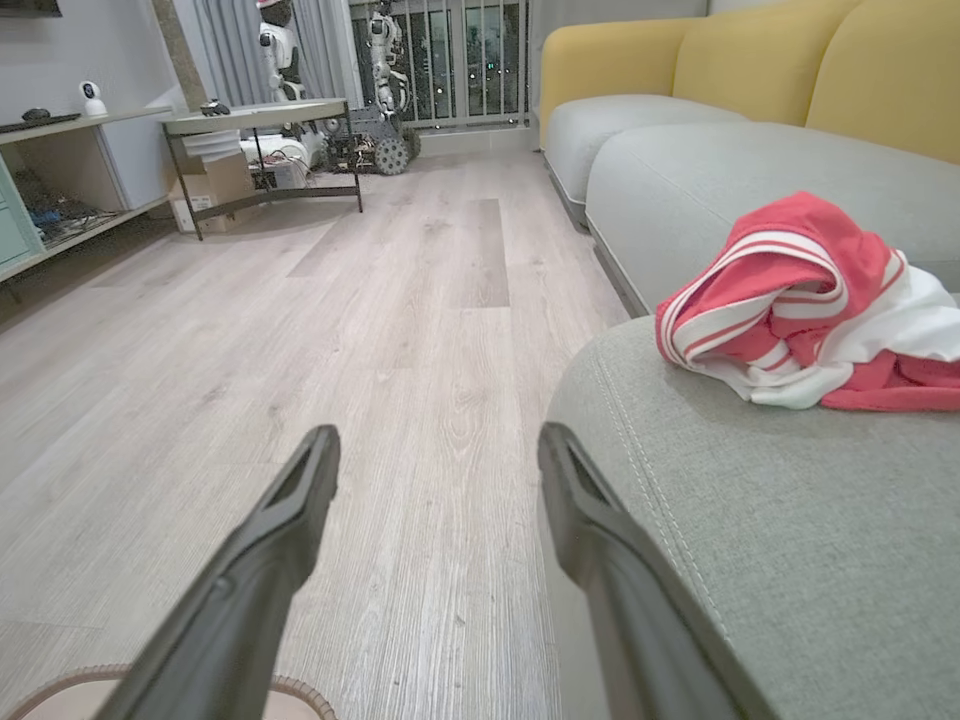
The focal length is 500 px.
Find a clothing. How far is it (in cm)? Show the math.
Pixel: (811, 321)
Edge pixels: (717, 259), (932, 409)
Size in pixels = √((932 − 717)² + (409 − 259)²) = 262 px
Physical size ≈ 15.4 cm
Depth = focal length × physical size / size in pixels = 500 × 15.4 / 262 = 29.4 cm
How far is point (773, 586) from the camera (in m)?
0.238
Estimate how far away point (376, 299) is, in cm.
146.1
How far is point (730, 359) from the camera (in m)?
0.356
